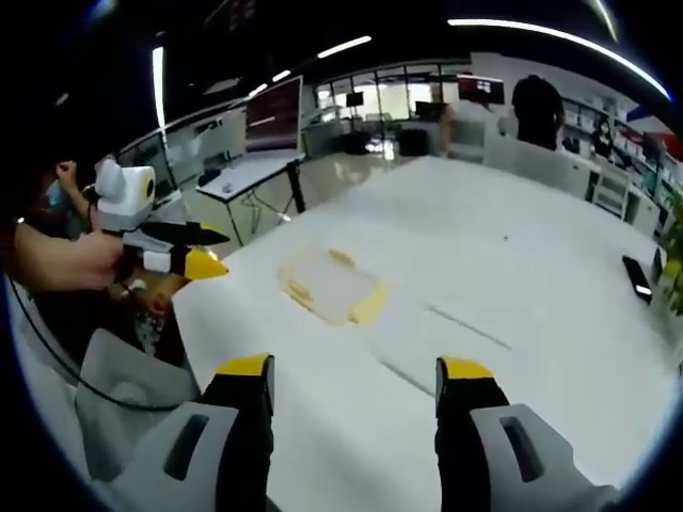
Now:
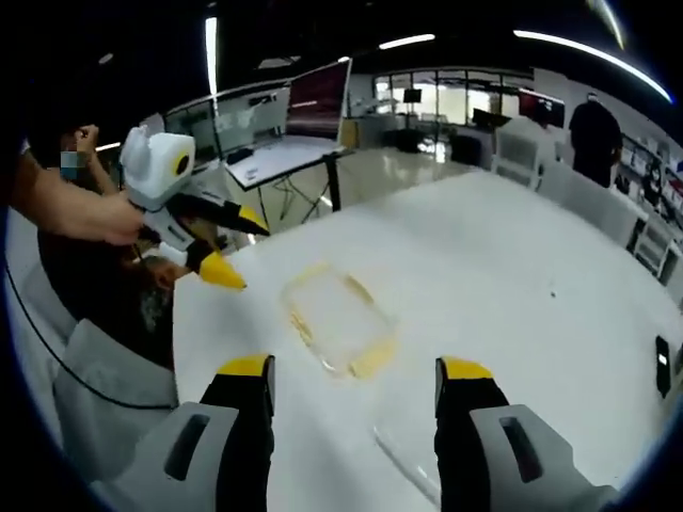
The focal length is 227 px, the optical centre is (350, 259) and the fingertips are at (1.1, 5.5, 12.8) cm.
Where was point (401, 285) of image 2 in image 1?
[378, 252]
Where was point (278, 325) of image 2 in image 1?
[279, 300]
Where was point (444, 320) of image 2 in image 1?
[420, 273]
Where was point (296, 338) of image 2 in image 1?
[297, 306]
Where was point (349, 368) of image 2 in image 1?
[348, 318]
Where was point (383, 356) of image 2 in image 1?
[375, 305]
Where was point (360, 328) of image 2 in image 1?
[350, 287]
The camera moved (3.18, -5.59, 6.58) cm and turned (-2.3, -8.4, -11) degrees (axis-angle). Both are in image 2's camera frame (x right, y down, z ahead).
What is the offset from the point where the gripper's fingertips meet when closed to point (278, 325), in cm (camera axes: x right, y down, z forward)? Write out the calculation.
Match in image 1: (279, 300)
Lens distortion: small
Corrected for the turn = (279, 300) rotated by (2.3, 8.4, 11) degrees = (309, 279)
Shift in y = 279 - 325 = -46 px
Pixels from centre = 279 - 259 = 20 px
Depth = (focal length × move down - pixels from centre × move ahead) / shift = (227 × (-5.59) - 20 × 6.58) / (-46) = (-1268.93 - 131.6) / (-46) = -1400.53 / (-46) = 30.4 cm
Right of the camera ≈ -10.3 cm
Down from the camera ≈ 9.6 cm
Offset = (right, down, depth) - fingertips = (-10.3, 9.6, 30.4) - (1.1, 5.5, 12.8) = (-11.4, 4.1, 17.6) cm
If I closed now, would that point be between the fingertips? no
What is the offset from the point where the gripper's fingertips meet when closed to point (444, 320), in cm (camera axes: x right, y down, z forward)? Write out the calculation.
Match in image 1: (420, 273)
Lens distortion: too large to triangulate
Estimated depth ≈ 28.6 cm
Right of the camera ≈ 13.0 cm
Down from the camera ≈ 8.5 cm
Offset = (right, down, depth) - fingertips = (13.0, 8.5, 28.6) - (1.1, 5.5, 12.8) = (11.9, 3.0, 15.8) cm
If I closed now, would that point be between the fingertips? no
